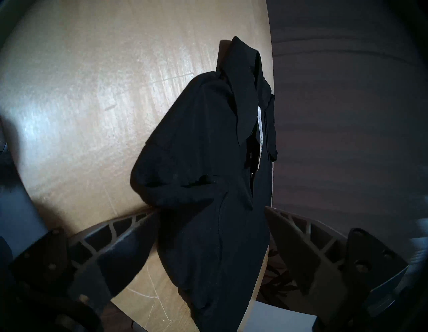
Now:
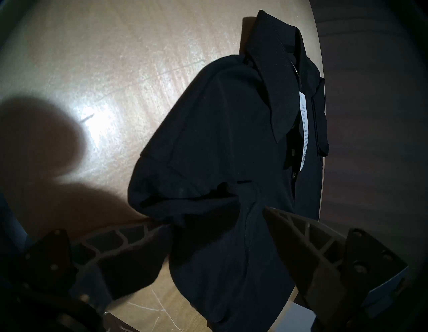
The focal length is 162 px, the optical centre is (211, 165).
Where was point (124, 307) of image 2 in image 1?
[124, 295]
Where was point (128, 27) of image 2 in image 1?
[144, 37]
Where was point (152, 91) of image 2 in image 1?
[158, 92]
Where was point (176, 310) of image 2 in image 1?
[166, 297]
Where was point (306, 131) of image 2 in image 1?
[261, 137]
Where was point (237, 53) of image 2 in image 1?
[215, 70]
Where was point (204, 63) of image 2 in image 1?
[193, 75]
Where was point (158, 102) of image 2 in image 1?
[162, 102]
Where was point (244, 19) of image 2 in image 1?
[221, 41]
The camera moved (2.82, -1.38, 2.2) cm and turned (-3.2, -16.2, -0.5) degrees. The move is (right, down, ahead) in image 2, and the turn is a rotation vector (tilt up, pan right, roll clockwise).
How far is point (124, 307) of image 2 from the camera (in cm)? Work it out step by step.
Same point in image 1: (124, 295)
Lens distortion: too large to triangulate
Depth by eye ≈ 8.9 cm
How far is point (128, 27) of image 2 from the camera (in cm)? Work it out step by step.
Same point in image 1: (144, 37)
Lens distortion: too large to triangulate
Depth by eye ≈ 7.2 cm
